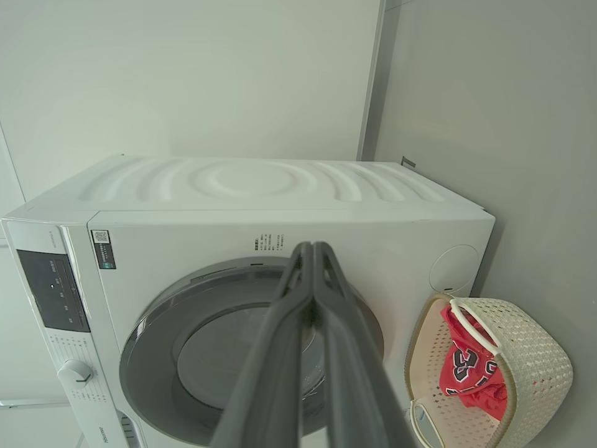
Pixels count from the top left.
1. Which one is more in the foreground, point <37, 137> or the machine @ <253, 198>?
The machine @ <253, 198>.
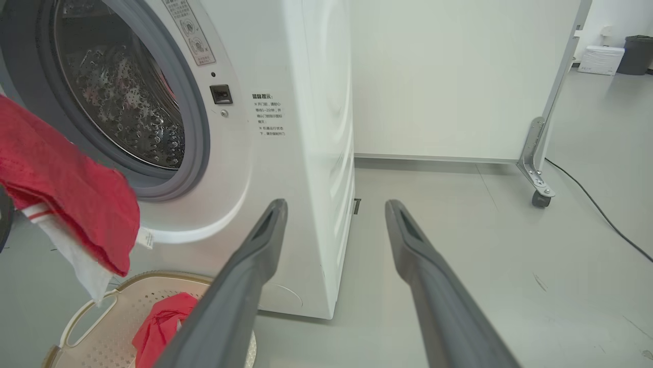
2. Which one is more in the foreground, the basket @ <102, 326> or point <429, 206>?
The basket @ <102, 326>.
